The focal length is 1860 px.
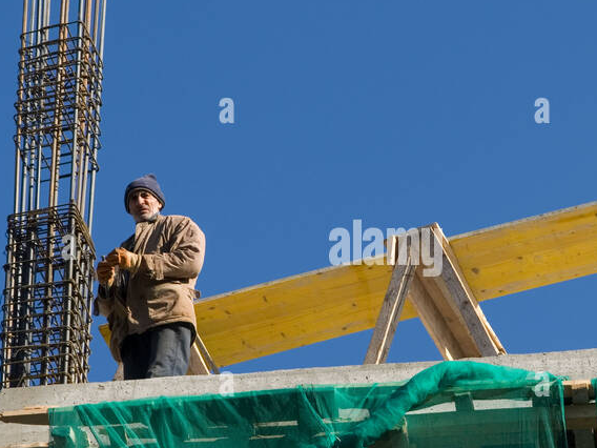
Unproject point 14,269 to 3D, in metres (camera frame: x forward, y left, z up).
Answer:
(22.26, 3.36, -0.54)

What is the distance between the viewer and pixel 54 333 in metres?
22.0

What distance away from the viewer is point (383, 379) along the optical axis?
12946mm

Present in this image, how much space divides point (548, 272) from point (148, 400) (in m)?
4.28

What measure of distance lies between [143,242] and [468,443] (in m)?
3.73

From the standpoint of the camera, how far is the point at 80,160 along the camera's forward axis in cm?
2232

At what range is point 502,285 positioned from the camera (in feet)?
51.2

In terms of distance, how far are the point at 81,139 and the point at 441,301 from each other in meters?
8.16

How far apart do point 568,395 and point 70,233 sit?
10675mm

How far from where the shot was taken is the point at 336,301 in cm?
1658

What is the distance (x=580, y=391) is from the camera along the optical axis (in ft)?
40.8

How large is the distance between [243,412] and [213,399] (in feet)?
0.75

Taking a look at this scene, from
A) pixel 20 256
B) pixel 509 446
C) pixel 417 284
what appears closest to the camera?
pixel 509 446

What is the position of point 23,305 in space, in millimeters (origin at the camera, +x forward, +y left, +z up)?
(22312, 3264, -971)

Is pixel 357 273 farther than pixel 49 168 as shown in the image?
No

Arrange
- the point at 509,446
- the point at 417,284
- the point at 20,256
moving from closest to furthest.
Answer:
the point at 509,446 < the point at 417,284 < the point at 20,256

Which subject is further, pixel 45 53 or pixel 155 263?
pixel 45 53

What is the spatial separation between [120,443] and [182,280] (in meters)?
2.17

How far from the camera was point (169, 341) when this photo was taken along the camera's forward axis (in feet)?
47.4

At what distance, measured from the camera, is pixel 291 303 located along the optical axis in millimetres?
16678

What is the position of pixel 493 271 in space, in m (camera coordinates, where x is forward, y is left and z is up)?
(15.45, -1.62, -0.40)

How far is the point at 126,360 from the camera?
14.7m
